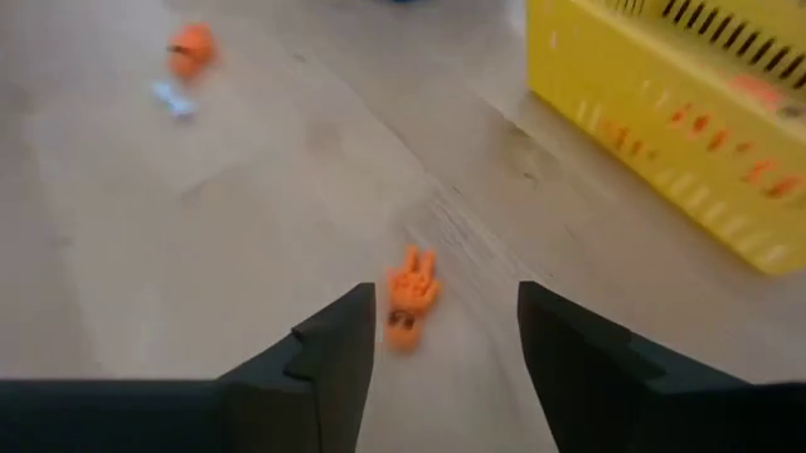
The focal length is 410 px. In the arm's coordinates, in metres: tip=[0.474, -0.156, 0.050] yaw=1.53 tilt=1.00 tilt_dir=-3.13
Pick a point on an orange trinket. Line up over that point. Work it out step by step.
Orange trinket: at (409, 293)
Spot straight below the gripper: (446, 345)
Error right in the picture ≈ -0.011 m
Error up in the picture ≈ 0.014 m
Picture right, in the arm's axes = (cos(yaw), sin(yaw)) = (cos(1.53), sin(1.53)) = (0.041, 0.999)
Picture up, in the arm's axes = (-sin(yaw), cos(yaw)) = (-0.999, 0.041)
Move = error right × picture right + error up × picture up = -0.011 × (0.041, 0.999) + 0.014 × (-0.999, 0.041) = (-0.014, -0.010) m
Target = tip + move = (0.474, -0.156) + (-0.014, -0.010) = (0.460, -0.166) m
Length of the move = √((-0.014)² + (-0.010)²) = 0.017 m
Already lined up (within 0.02 m)? 0.017 < 0.02, so yes
